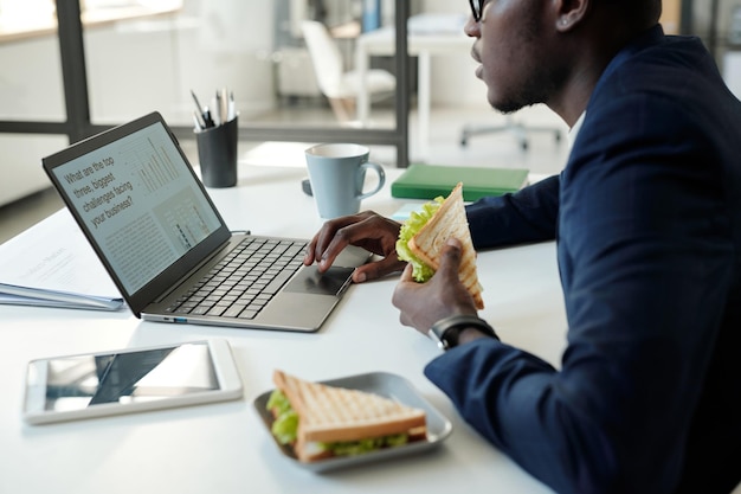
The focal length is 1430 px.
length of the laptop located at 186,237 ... 0.35 metres
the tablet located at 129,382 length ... 0.20 metres
